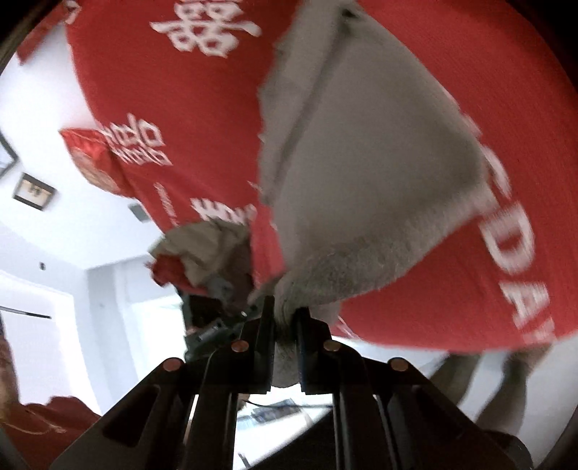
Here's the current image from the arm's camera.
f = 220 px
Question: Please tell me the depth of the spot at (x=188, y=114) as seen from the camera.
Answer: 442 mm

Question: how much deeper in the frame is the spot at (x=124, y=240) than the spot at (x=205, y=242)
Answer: 526 mm

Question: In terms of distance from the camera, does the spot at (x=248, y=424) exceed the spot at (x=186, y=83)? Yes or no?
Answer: yes

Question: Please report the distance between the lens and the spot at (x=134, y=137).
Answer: 493 mm

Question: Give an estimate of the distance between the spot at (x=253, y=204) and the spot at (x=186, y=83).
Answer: 565 mm

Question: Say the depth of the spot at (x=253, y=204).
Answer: 881 mm

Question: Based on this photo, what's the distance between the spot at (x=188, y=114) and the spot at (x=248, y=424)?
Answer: 4084 mm

